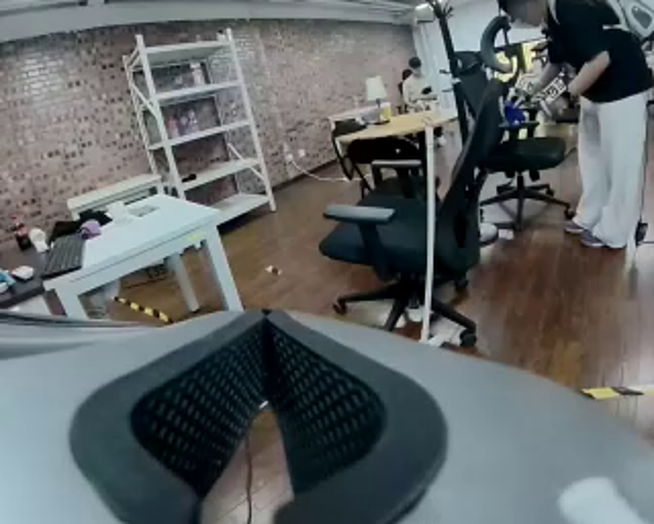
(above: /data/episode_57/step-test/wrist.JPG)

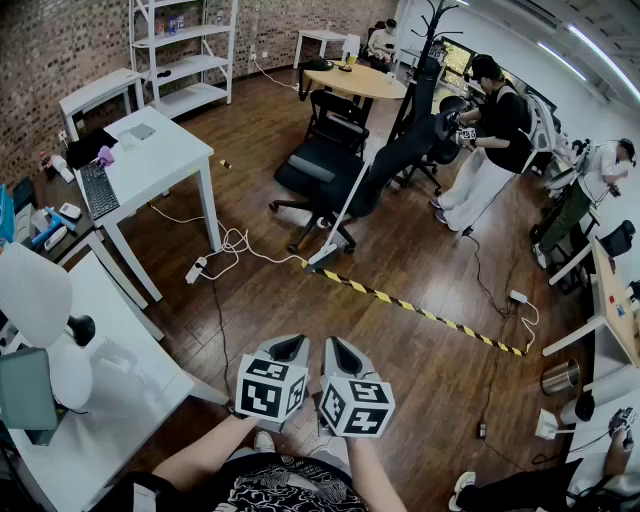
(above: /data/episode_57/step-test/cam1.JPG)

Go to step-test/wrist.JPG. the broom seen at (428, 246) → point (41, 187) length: 309 centimetres
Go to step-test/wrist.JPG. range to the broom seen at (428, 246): 106 centimetres
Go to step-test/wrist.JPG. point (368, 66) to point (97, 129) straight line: 460 centimetres
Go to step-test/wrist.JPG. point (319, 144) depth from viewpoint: 436 centimetres
